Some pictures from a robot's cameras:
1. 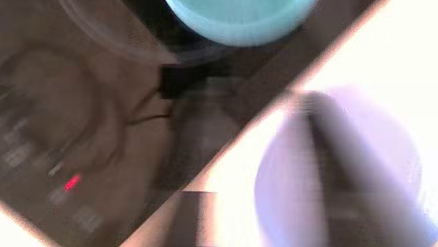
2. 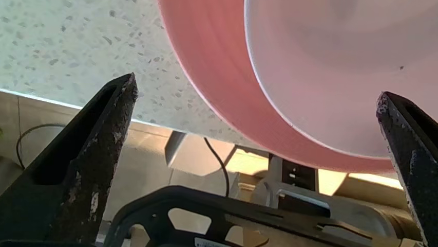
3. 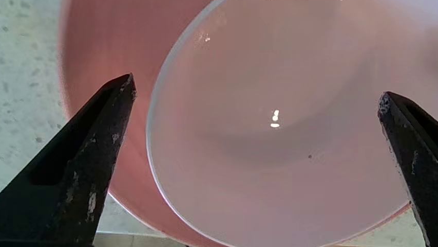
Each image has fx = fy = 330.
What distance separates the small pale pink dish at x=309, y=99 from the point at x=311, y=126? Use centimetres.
1.4
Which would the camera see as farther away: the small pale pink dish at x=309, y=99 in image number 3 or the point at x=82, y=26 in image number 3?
small pale pink dish at x=309, y=99 in image number 3
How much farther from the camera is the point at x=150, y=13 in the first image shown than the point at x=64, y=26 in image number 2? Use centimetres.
11.8
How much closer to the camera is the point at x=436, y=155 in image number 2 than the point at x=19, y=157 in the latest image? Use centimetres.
8.0
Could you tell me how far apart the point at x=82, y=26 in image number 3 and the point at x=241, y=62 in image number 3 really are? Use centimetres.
6.9
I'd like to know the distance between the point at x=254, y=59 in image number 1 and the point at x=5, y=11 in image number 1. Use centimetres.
20.5
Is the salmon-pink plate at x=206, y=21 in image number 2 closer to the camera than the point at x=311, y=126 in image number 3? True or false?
True.
